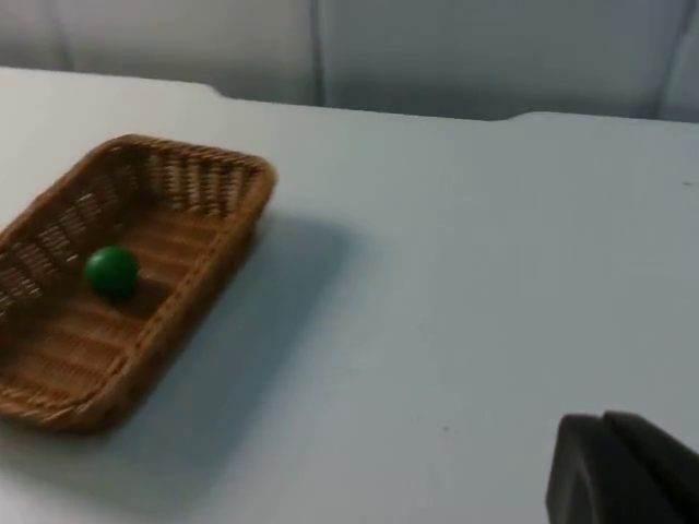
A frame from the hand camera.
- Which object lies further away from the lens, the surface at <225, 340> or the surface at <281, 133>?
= surface at <281, 133>
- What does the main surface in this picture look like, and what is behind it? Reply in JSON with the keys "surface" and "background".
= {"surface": "smooth, plain white tabletop", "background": "grey panels with vertical seams"}
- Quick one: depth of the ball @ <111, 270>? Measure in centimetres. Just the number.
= 55.8
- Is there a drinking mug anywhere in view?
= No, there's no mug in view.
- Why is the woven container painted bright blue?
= It isn't blue; it's brown.
